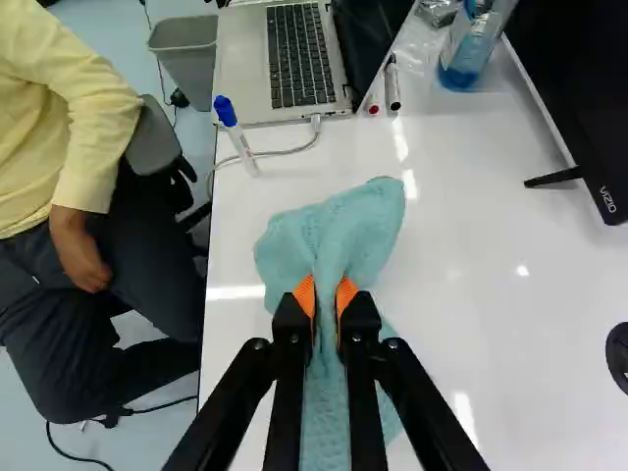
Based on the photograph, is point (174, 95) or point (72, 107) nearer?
point (72, 107)

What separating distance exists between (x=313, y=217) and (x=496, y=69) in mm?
482

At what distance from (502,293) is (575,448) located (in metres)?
0.163

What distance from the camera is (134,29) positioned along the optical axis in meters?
1.693

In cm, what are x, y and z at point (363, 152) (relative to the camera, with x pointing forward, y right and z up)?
(34.6, 6.0, 13.5)

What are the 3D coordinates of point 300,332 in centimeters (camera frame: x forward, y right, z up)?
(12.4, -1.2, -4.6)

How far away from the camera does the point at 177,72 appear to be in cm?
115.1

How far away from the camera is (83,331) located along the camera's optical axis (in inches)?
19.44

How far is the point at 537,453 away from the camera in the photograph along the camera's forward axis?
22.0 centimetres

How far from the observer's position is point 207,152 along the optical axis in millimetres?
1305

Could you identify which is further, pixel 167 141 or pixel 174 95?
pixel 174 95

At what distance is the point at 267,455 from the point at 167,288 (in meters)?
0.507

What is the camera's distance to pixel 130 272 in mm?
464

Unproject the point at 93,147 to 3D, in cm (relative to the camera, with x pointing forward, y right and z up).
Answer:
(39.0, -38.9, 16.4)

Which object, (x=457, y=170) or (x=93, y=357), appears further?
(x=93, y=357)

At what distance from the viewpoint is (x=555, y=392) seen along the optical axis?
239 millimetres

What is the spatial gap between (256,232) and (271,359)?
206 mm

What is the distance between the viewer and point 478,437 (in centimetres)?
22.7

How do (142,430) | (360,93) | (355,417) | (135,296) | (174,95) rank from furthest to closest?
(174,95), (142,430), (135,296), (360,93), (355,417)

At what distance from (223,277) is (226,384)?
0.643 ft

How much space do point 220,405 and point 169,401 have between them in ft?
3.573

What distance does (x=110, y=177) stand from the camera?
0.420 m

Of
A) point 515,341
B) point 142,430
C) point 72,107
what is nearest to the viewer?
point 515,341
